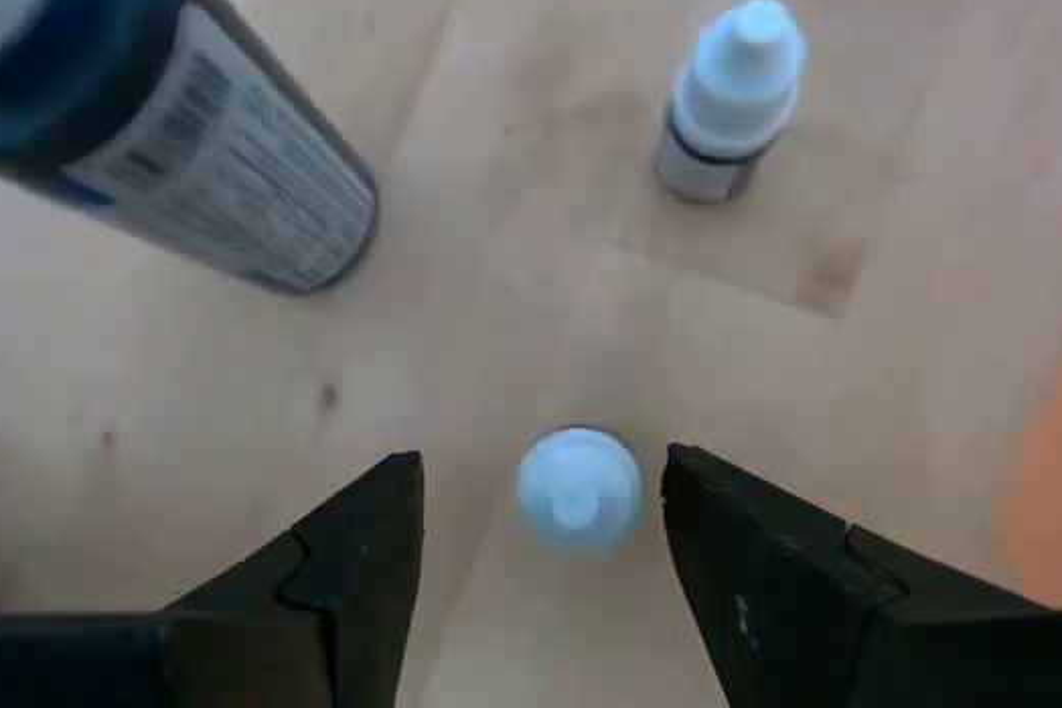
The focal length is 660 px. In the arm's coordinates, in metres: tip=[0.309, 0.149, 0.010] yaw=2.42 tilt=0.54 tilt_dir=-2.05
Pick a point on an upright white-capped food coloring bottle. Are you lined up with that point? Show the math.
Upright white-capped food coloring bottle: at (580, 487)
Going straight down, the gripper lands at: (538, 464)
Gap right in the image ≈ 0.006 m
Gap up in the image ≈ -0.003 m
Image right, in the arm's axes = (cos(yaw), sin(yaw)) = (cos(2.42), sin(2.42)) = (-0.751, 0.661)
Image up, in the arm's axes = (-sin(yaw), cos(yaw)) = (-0.661, -0.751)
Move = gap right × image right + gap up × image up = 0.006 × (-0.751, 0.661) + (-0.003) × (-0.661, -0.751) = (-0.003, 0.006) m
New position = tip + move = (0.309, 0.149) + (-0.003, 0.006) = (0.306, 0.155) m
Distance to move = √((-0.003)² + 0.006²) = 0.007 m
Lined up (within 0.02 m)? 0.007 < 0.02, so yes
